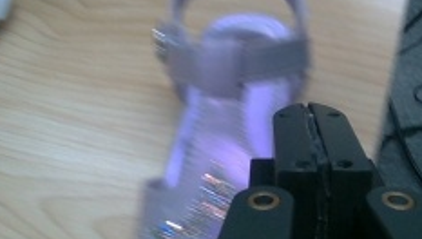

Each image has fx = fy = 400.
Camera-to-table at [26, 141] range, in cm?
About 21.2 cm
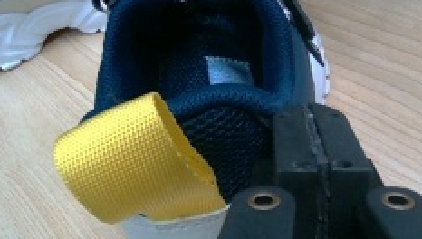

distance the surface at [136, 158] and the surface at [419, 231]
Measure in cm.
About 7.2 cm
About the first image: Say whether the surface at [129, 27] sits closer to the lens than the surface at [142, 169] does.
No
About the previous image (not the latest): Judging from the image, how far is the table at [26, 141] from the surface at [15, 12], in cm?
About 10.4 cm
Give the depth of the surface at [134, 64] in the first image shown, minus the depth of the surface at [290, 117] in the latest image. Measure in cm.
12.6 cm
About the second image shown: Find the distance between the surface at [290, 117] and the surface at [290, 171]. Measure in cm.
About 3.0 cm
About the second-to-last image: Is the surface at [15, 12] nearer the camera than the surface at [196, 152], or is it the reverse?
The surface at [196, 152]
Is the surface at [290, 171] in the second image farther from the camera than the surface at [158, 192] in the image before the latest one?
No
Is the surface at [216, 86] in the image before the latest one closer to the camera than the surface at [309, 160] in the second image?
No
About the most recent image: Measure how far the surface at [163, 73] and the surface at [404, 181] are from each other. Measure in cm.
About 11.7 cm
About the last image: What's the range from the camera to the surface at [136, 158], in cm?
About 10.7 cm
